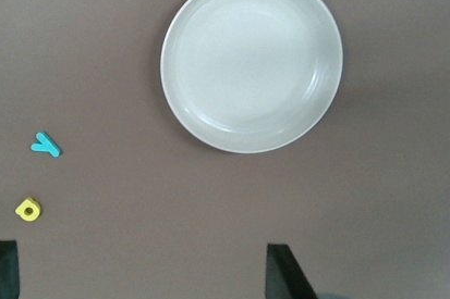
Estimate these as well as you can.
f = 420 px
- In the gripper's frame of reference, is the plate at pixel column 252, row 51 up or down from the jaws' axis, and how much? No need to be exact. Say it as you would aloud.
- seventy-seven millimetres up
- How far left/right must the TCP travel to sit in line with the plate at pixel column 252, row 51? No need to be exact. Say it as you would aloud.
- one hundred one millimetres to the right
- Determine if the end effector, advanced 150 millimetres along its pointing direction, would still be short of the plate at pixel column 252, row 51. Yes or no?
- yes
